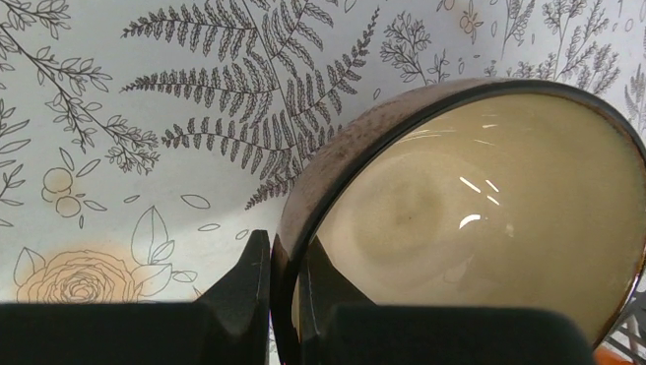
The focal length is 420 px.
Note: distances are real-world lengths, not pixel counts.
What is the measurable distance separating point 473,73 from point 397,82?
0.142 feet

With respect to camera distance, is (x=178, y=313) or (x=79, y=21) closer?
(x=178, y=313)

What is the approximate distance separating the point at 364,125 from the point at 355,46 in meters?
0.067

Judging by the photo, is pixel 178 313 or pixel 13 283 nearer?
pixel 178 313

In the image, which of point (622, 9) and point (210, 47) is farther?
point (622, 9)

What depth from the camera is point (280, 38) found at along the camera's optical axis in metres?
0.159

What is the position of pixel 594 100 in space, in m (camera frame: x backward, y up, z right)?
(-0.126, 0.024, 0.078)

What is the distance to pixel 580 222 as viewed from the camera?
0.530ft

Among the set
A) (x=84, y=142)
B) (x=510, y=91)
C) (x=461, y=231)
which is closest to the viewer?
(x=510, y=91)

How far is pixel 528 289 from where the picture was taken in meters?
0.176

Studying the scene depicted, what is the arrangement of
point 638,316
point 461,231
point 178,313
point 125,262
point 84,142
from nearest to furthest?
point 178,313
point 84,142
point 125,262
point 461,231
point 638,316

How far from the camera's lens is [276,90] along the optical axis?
0.165 m

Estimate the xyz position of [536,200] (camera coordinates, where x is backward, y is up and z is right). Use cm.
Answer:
(-16.9, -0.7, 8.2)

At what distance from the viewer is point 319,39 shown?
0.166m

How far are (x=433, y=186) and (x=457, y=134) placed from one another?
0.026 meters

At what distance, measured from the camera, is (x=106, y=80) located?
0.137 m

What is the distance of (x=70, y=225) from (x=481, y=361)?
0.156 meters

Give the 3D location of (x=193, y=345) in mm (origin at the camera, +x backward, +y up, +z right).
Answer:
(-32, -13, -10)

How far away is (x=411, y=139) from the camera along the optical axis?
0.165 meters

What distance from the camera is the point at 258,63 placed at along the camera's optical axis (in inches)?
6.24

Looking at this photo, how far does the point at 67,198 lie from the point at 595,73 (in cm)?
27.1

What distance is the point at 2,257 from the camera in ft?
0.464
